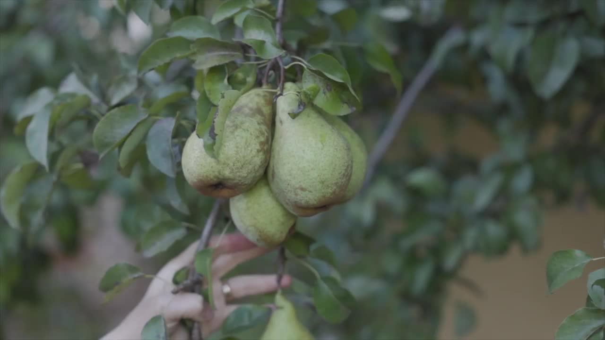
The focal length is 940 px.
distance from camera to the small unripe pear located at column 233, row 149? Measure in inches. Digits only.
28.1
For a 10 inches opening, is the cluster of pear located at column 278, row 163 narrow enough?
yes
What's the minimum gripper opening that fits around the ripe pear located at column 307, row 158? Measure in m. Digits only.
0.063
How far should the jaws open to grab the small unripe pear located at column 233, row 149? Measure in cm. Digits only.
6.2
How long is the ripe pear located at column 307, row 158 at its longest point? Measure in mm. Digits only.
101
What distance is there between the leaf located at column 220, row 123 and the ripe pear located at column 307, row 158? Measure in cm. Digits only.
7.1
